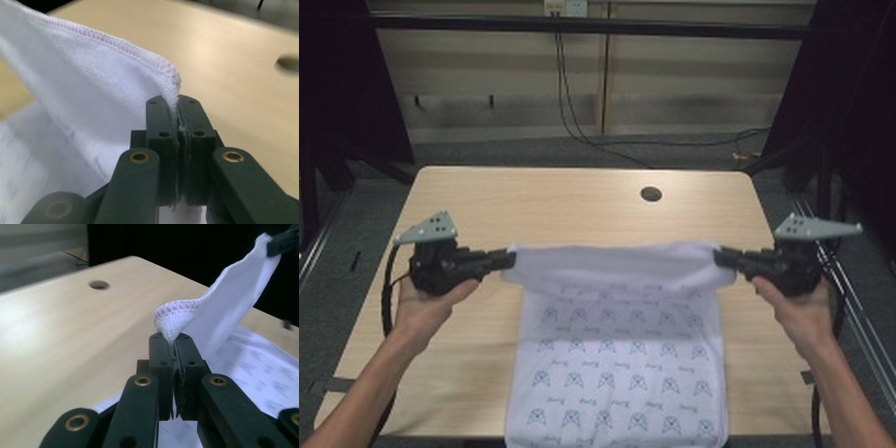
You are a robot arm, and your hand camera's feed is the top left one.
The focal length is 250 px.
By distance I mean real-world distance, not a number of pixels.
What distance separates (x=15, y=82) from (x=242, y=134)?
0.394 meters

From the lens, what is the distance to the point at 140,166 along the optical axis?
66 mm

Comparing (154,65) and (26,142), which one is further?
(26,142)

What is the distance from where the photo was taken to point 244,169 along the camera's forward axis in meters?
0.064

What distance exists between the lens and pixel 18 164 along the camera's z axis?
0.328 m

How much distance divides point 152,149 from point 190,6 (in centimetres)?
55.7

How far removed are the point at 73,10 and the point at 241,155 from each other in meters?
0.666

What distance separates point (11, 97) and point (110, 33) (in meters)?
0.234

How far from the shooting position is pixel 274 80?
377mm

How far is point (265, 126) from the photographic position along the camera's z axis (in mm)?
323

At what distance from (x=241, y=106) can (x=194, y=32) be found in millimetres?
211

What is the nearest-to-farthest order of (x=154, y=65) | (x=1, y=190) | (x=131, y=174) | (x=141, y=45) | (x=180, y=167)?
(x=131, y=174) → (x=180, y=167) → (x=154, y=65) → (x=1, y=190) → (x=141, y=45)

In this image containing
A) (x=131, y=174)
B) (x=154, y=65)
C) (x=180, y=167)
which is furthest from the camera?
(x=154, y=65)

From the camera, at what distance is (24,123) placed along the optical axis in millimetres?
380

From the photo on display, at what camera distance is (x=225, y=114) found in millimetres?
344

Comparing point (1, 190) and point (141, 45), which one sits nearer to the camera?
point (1, 190)

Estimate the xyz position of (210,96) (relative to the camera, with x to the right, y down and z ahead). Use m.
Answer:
(0.089, -0.023, 0.371)

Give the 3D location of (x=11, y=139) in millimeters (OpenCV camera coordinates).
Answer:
(-197, 39, 361)

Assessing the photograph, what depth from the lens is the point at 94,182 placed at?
0.289 metres

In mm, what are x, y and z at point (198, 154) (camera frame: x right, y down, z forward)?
(15, 13, 77)

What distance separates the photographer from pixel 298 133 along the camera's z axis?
310mm

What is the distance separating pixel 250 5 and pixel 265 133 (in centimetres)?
183.3

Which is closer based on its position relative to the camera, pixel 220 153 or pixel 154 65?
pixel 220 153
